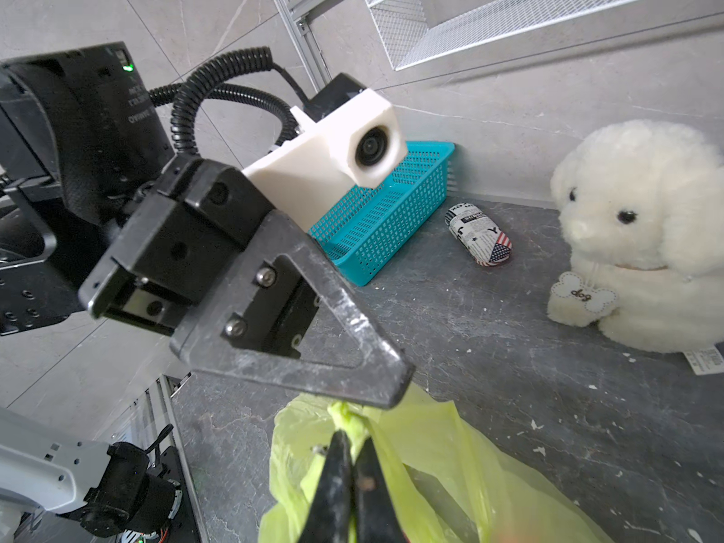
Operator: Could you estimate how far the spot at pixel [143, 396] is from the camera?
Robot: 67.7 centimetres
Operator: Camera distance of the spot at pixel [49, 229]?
Robot: 13.3 centimetres
Operator: how much farther is the spot at pixel [535, 88] compared to the spot at pixel [647, 240]
Robot: 21.5 centimetres
Operator: In this picture, how far from the camera is the spot at pixel [545, 78]?
Robot: 44.4 centimetres
Operator: Is it the spot at pixel [438, 25] or the spot at pixel [711, 123] that's closer to the camera?
Robot: the spot at pixel [711, 123]
Operator: Kindly provide the distance between the spot at pixel [143, 396] and the spot at pixel [545, 78].
Robot: 94.9 centimetres
